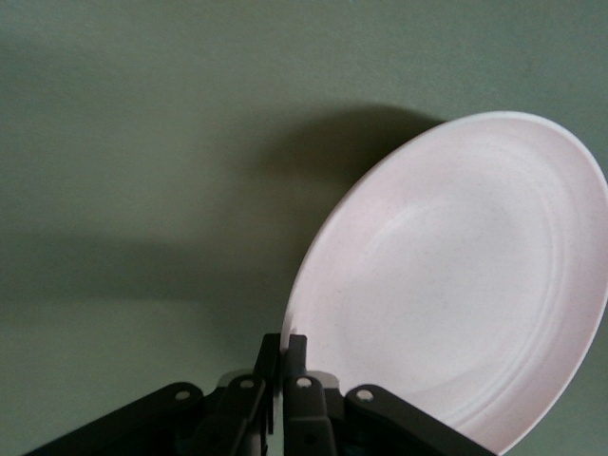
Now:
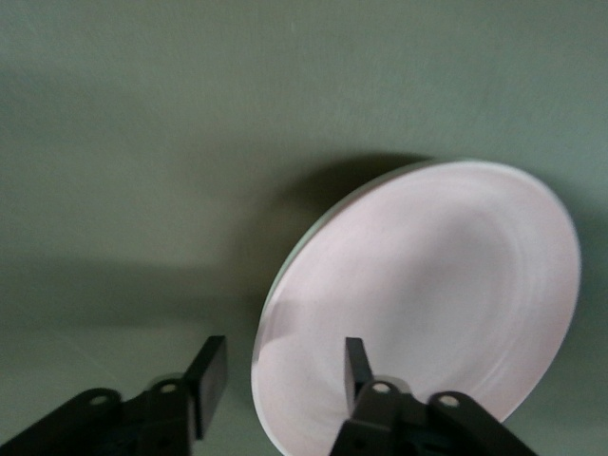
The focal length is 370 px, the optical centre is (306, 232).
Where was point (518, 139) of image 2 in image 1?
[558, 107]
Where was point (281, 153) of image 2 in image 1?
[335, 122]
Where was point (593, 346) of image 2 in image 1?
out of view
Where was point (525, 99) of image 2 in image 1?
[568, 67]
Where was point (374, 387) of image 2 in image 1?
on the gripper
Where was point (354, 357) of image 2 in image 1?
on the gripper
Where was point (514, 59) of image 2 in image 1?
[560, 27]
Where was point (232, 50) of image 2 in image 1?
[294, 25]
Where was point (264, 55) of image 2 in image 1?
[323, 29]
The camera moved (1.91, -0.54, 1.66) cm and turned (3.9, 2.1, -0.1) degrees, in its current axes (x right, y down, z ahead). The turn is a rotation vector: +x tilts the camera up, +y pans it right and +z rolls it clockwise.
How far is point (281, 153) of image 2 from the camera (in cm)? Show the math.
Same point in image 1: (335, 122)
Lens distortion: small
Without the rotation = (335, 122) rotated by (-3.9, -2.1, 0.1) degrees = (321, 149)
Disparity in x = 321 - 281 = 40 px
Pixels from centre = 321 - 306 = 15 px
Depth = (focal length * move right - pixels from centre * move ahead) / disparity = (370 * 1.91 - 15 * 1.66) / 40 = (706.7 - 24.9) / 40 = 681.8 / 40 = 17.0 cm
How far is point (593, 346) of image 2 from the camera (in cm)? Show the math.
Same point in image 1: out of view, so can't triangulate
Estimated depth ≈ 25.6 cm
